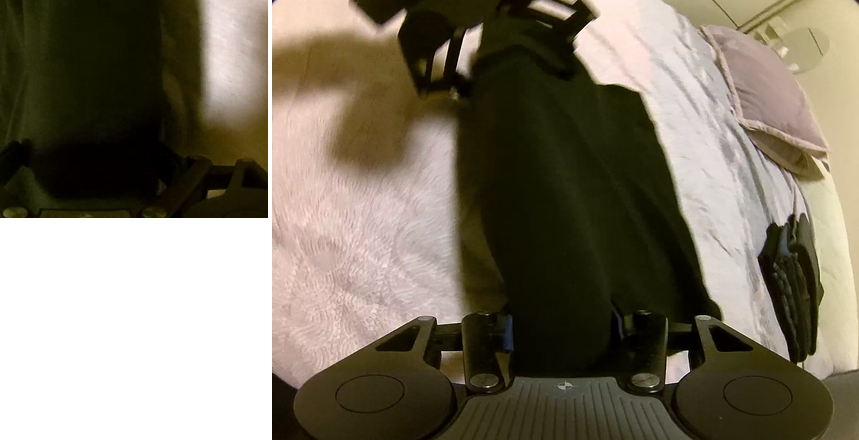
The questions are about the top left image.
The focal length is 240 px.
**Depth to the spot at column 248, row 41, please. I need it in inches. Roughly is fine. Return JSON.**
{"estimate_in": 5}

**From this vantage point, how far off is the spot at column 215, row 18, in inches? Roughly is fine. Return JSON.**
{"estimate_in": 5}

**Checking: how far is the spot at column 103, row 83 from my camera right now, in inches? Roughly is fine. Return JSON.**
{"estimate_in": 5}

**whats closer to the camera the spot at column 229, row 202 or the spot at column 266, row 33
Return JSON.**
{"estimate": "spot at column 229, row 202"}

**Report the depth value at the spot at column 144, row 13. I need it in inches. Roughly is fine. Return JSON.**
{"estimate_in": 5}

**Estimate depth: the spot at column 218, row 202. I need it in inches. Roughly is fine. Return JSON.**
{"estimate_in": 3}

